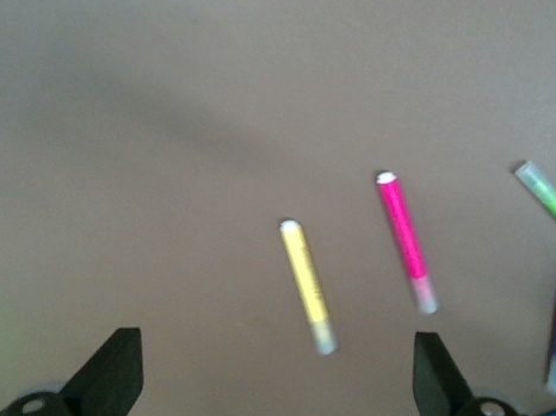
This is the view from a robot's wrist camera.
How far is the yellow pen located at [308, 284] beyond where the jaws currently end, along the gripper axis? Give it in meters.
0.248 m
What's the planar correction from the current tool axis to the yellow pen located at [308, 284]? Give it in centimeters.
right 1.0 cm; down 5.0 cm
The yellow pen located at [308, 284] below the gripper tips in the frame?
no
